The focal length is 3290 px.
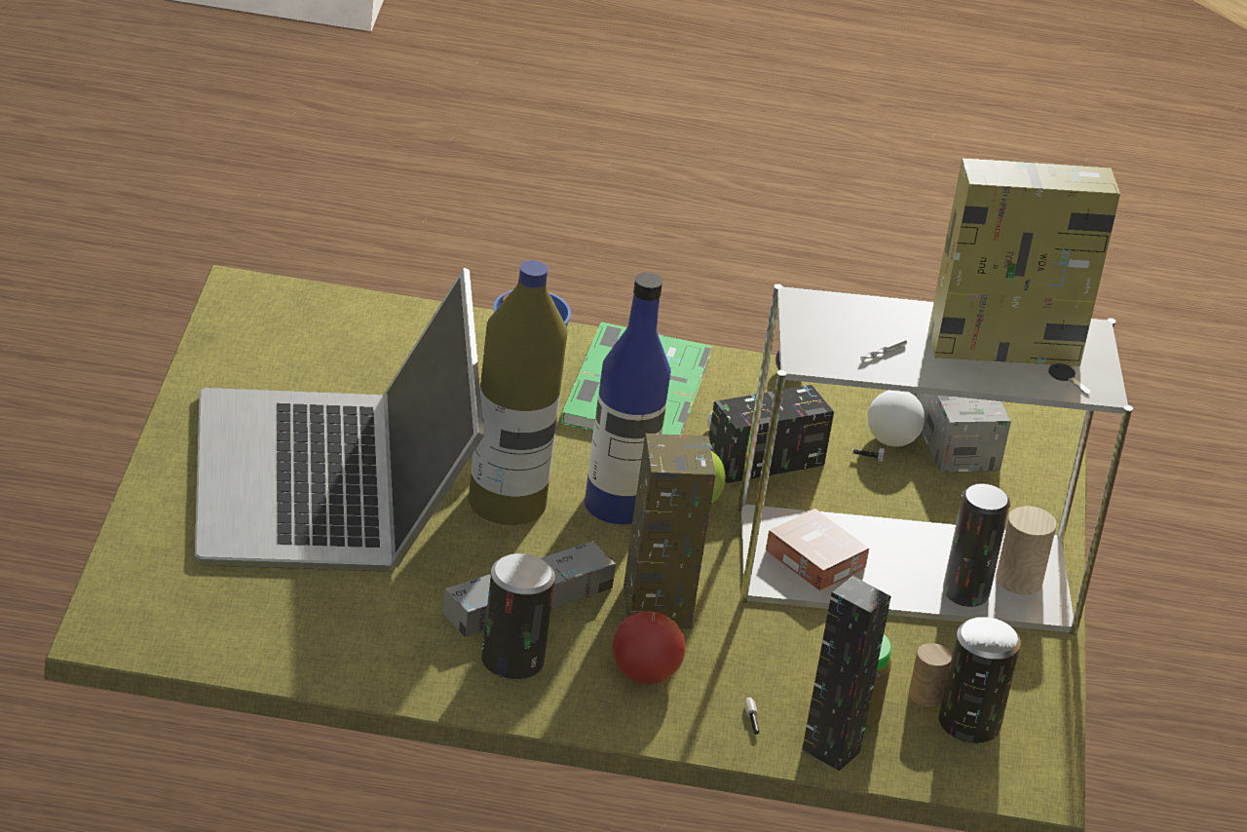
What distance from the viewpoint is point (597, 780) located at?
4318mm

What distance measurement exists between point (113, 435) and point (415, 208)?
2.688ft

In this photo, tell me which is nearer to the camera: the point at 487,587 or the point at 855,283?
the point at 487,587

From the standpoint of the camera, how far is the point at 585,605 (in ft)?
11.614

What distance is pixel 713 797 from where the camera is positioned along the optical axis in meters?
4.317

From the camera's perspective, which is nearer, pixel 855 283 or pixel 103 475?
pixel 103 475

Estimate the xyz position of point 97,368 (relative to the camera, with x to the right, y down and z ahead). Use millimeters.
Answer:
(-792, -71, 4955)

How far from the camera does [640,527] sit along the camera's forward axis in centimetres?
345.9

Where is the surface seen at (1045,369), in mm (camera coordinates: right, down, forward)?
(445, -49, 3466)

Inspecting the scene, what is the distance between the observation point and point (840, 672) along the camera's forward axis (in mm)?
3304

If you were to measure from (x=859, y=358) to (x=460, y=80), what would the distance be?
2.469 metres

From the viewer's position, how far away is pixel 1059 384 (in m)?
3.446

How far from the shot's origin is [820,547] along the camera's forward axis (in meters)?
3.611

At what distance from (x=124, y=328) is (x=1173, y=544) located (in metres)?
1.626

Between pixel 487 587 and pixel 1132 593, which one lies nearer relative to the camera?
pixel 487 587

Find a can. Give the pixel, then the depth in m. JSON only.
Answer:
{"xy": [976, 545], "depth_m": 3.547}

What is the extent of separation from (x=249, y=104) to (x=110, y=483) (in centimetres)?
112.0

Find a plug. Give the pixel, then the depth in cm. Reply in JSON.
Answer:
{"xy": [752, 714], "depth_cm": 340.8}

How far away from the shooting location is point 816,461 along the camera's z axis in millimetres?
3792
